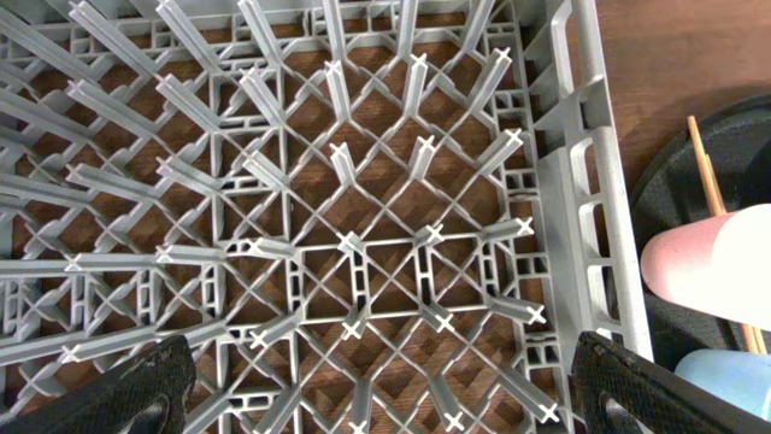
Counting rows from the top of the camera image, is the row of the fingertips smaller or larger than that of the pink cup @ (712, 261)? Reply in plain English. The row number is larger for the fingertips.
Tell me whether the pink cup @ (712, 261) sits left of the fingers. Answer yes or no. no
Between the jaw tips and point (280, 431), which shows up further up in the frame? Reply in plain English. The jaw tips are further up in the frame.
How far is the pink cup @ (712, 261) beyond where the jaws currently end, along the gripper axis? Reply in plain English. The pink cup @ (712, 261): 12.8 cm.
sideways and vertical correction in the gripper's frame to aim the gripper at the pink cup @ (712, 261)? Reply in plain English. It's 19.8 cm right and 5.4 cm down in the gripper's frame.
